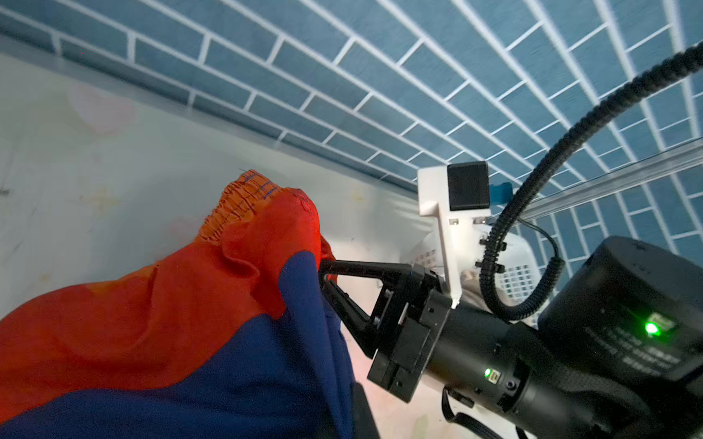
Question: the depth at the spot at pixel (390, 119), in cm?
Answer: 41.5

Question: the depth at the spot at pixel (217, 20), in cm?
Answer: 26.6

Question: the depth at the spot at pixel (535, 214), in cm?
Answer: 72.4

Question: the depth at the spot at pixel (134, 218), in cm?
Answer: 27.4

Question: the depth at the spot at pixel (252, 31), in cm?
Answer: 27.9

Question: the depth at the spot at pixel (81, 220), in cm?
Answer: 24.8

